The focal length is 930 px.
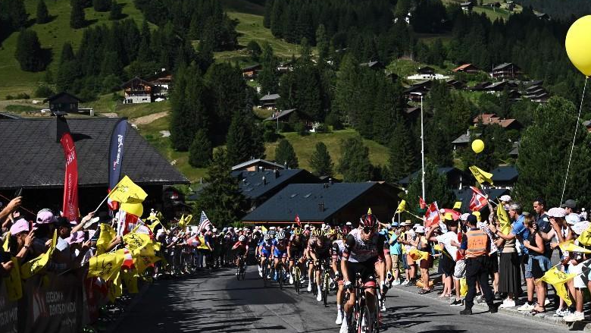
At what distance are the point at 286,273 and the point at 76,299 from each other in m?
19.3

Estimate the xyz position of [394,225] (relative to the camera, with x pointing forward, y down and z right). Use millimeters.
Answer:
(33258, 2097, 3508)

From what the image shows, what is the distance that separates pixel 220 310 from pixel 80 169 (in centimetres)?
3096

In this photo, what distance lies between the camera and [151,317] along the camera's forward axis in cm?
1955

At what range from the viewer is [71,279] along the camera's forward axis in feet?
43.0

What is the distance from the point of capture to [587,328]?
14746 millimetres

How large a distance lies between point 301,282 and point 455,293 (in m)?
8.29

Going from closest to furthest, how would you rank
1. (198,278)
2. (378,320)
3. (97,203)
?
(378,320)
(198,278)
(97,203)

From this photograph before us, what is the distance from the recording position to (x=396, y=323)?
55.4ft

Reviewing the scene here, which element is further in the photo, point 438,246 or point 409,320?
point 438,246

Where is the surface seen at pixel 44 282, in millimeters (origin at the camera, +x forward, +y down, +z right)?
(11439, 1422, -3080)

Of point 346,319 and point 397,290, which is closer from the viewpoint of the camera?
point 346,319

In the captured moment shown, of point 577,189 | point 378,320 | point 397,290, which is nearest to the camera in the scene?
point 378,320

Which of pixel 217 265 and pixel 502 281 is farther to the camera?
pixel 217 265

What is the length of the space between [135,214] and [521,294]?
8.88 metres

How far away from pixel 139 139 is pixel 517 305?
38315 mm

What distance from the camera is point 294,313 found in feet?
64.5

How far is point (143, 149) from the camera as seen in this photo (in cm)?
5278

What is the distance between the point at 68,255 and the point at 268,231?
124 ft

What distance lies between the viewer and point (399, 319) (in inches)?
693

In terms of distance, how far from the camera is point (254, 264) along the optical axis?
65.0m

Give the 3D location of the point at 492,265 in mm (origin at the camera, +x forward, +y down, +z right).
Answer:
(20266, 2141, 4258)

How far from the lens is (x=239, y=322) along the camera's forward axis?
18.0 meters
